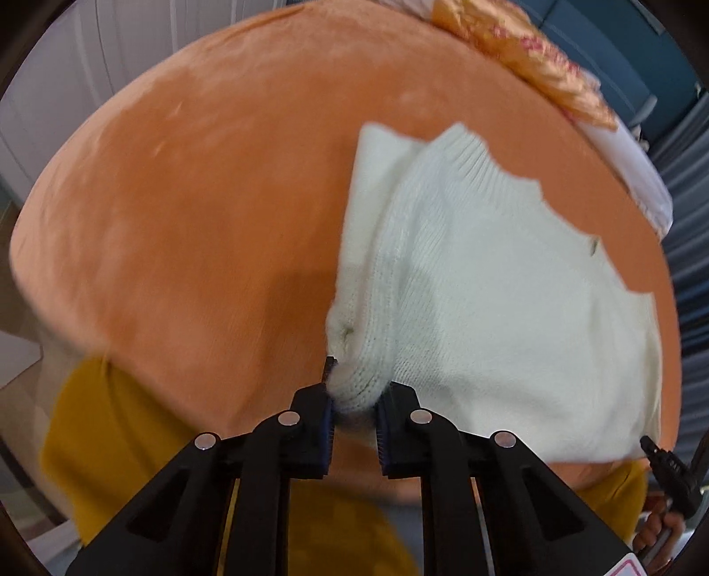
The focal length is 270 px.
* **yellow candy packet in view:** NO
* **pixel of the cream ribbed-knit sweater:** <496, 283>
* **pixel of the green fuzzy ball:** no green fuzzy ball visible
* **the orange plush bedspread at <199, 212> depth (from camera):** 153 millimetres
